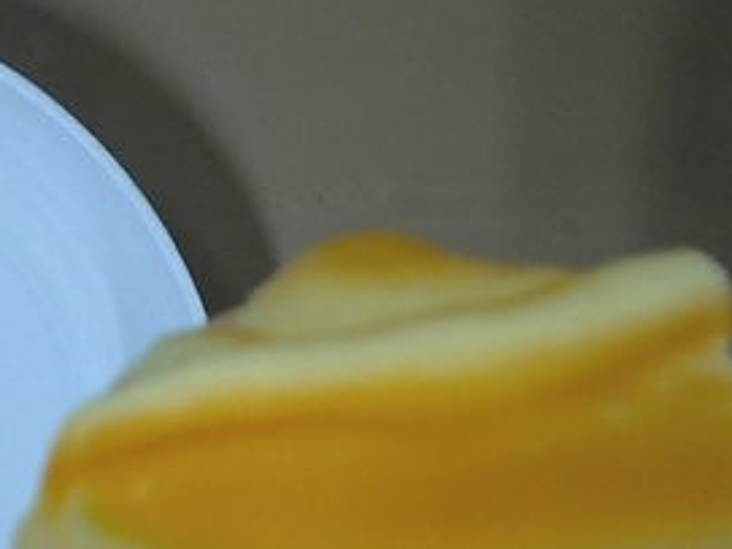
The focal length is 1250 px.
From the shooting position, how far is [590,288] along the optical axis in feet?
0.635

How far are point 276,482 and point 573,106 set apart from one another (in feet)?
0.519

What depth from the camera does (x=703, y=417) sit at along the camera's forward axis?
0.578 feet

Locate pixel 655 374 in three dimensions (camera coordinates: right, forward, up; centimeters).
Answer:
(4.0, 18.0, -1.4)

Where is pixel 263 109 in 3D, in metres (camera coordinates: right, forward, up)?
(-0.023, 0.285, 0.038)

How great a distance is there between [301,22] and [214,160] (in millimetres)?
37

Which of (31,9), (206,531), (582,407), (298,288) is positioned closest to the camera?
(206,531)

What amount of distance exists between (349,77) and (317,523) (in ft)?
0.514

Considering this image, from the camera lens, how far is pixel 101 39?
0.921ft

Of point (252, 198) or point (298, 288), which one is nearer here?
point (298, 288)

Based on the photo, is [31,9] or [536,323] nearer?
[536,323]

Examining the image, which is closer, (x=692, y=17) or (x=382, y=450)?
(x=382, y=450)

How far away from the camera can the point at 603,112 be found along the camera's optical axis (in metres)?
0.285

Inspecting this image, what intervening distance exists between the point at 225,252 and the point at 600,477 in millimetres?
155

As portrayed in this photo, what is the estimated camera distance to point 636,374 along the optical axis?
0.583 feet

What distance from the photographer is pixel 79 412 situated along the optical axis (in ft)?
0.559

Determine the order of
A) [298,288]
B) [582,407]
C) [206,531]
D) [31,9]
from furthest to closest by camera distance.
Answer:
1. [31,9]
2. [298,288]
3. [582,407]
4. [206,531]

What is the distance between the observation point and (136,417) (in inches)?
6.59

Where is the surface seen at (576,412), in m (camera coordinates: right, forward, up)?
(0.027, 0.163, -0.017)

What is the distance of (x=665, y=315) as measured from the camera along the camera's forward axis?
217 millimetres

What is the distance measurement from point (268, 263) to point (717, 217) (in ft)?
0.338

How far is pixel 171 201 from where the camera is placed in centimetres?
29.0

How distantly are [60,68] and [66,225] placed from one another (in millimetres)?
36
